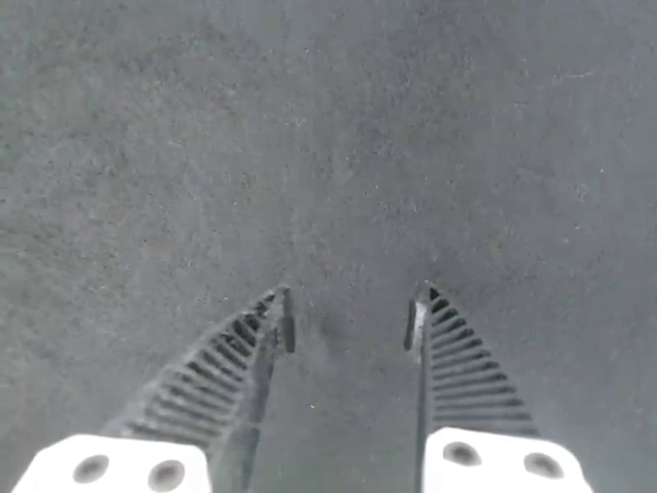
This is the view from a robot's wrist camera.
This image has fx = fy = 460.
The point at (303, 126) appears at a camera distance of 7 inches.
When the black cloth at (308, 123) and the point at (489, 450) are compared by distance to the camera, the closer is the point at (489, 450).
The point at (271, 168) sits 7 inches from the camera.
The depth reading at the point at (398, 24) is 7 inches.
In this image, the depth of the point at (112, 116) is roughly 7 inches.
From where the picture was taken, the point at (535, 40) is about 7 inches away.
